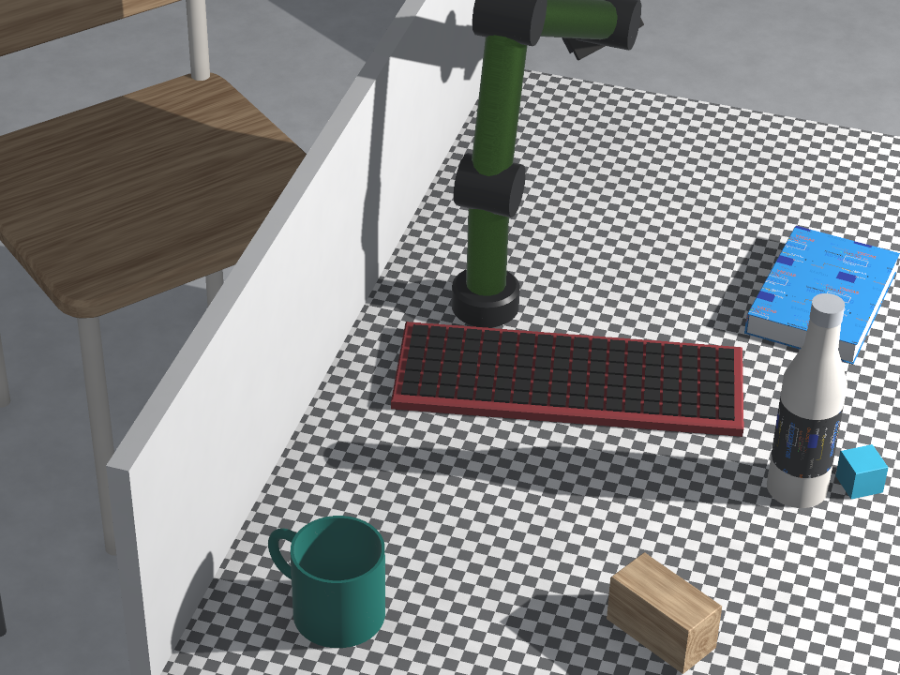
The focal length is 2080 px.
camera depth of the book near (x=816, y=274)	7.5 feet
sensor-to-point at (x=694, y=337) distance	7.3 feet
the keyboard near (x=570, y=379) rearward offset from the block near (x=664, y=612)	1.0 feet
distance between the keyboard near (x=570, y=379) and the block near (x=664, y=612)	1.2 feet
spatial distance the mug near (x=335, y=559) to the book near (x=816, y=274)	2.2 feet
nearer the camera, the mug near (x=335, y=559) or the point at (x=794, y=282)	the mug near (x=335, y=559)
the point at (x=667, y=584) distance to camera	6.1 feet
measured depth of the point at (x=237, y=534)	6.5 feet
